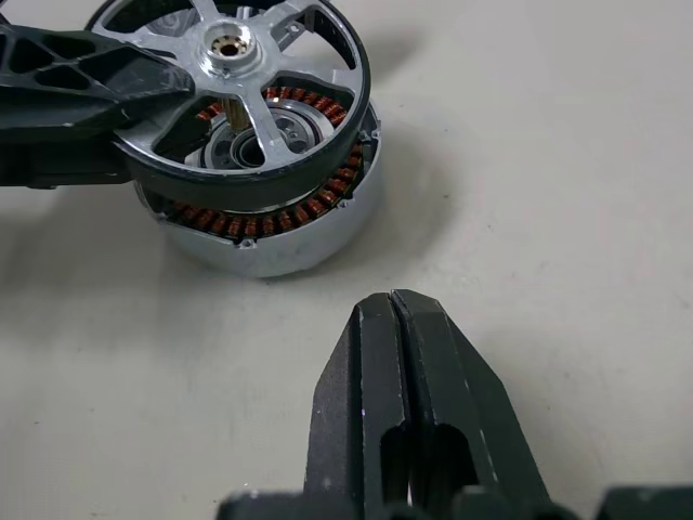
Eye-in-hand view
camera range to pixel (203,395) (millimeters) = 146
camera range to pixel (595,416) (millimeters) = 133
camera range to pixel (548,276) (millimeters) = 159
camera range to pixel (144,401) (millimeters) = 146
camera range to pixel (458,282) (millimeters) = 160
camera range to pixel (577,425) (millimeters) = 132
